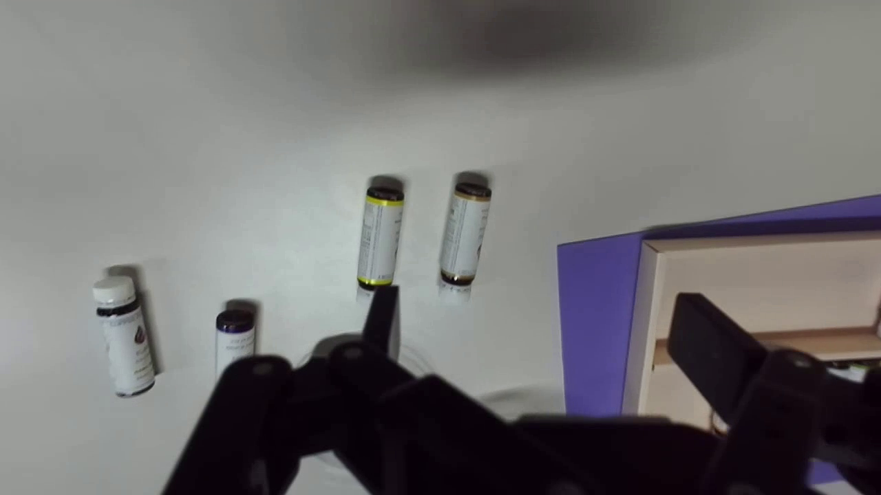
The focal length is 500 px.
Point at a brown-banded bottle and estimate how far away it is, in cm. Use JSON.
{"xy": [466, 233], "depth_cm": 32.9}
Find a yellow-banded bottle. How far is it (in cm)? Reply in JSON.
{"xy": [380, 236], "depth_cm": 31.7}
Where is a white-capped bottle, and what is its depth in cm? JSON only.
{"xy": [129, 344], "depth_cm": 32.2}
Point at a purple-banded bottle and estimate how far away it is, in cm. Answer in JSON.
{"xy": [234, 341], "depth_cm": 33.3}
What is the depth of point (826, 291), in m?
0.38
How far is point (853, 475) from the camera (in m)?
0.11
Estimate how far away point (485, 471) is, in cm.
7.4
